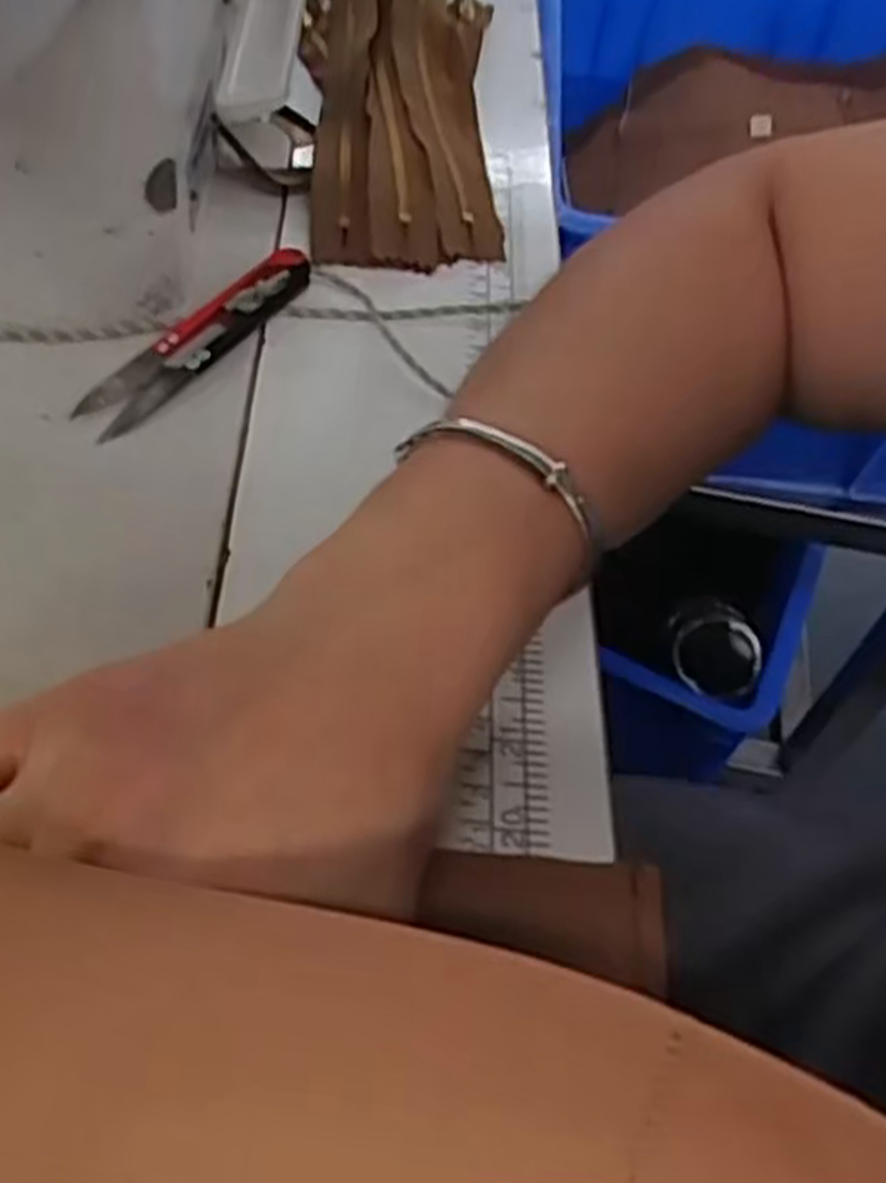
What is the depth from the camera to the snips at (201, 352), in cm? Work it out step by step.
Edges: (75, 419), (293, 249)
Real size across the line of sight ~ 9.6 cm
Size in the image = sqrt((293 - 75)**2 + (419 - 249)**2) = 276 px
Focal length ~ 1100 px
Distance = focal length * real size / size in the image = 1100 * 9.6 / 276 = 38.3 cm
